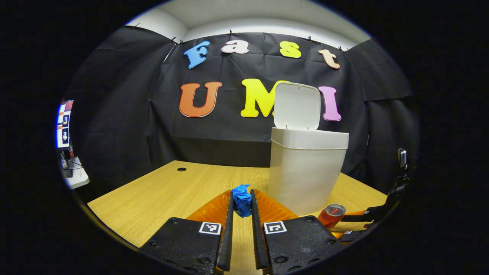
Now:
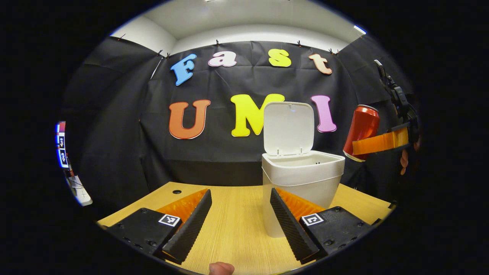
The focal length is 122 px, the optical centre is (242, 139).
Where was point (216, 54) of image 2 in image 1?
[229, 42]
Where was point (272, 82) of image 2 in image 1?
[283, 70]
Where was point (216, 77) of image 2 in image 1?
[229, 62]
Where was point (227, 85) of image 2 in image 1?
[239, 70]
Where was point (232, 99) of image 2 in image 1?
[243, 82]
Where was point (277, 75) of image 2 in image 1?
[288, 64]
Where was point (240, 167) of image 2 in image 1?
[247, 147]
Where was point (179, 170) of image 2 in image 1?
[185, 148]
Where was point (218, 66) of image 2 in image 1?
[231, 52]
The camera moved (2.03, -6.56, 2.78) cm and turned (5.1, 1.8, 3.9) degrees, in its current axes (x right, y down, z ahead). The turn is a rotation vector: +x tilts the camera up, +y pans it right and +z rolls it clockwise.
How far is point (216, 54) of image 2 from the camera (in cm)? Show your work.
Same point in image 1: (229, 42)
Lens distortion: too large to triangulate
Estimated depth ≈ 70.7 cm
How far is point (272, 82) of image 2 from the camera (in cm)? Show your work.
Same point in image 1: (283, 70)
Lens distortion: too large to triangulate
Estimated depth ≈ 72.1 cm
